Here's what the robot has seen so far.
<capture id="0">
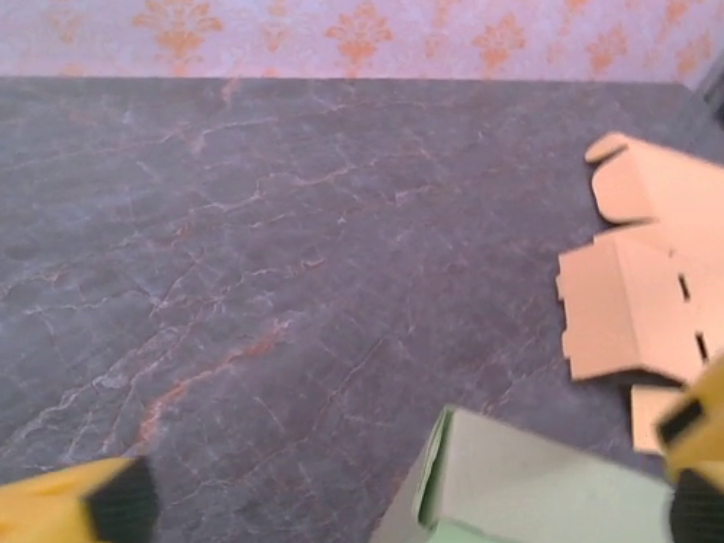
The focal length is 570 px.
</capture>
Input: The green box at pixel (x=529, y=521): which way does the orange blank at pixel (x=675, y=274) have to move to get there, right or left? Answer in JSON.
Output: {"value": "left"}
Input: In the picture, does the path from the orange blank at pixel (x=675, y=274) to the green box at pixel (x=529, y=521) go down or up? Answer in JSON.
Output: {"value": "down"}
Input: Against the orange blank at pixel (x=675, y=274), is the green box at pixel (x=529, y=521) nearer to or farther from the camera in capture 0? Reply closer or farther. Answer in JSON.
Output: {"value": "closer"}
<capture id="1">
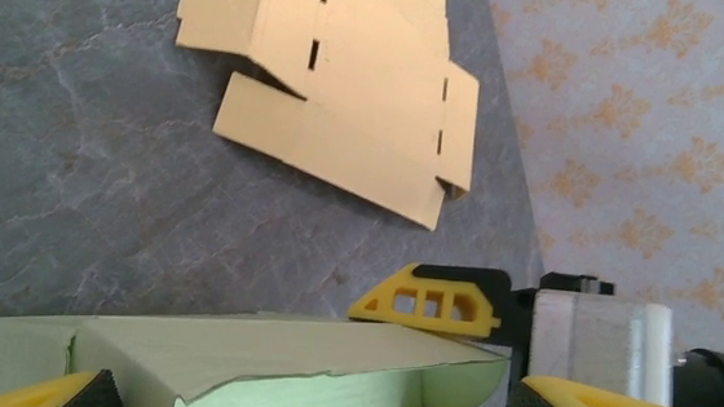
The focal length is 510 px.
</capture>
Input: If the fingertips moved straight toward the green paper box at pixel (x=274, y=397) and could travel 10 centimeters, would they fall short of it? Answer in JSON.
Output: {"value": false}
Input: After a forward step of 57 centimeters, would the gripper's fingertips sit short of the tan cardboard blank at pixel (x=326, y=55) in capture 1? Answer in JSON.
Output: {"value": false}
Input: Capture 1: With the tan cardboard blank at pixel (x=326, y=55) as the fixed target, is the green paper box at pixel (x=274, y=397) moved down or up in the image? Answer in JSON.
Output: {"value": "up"}
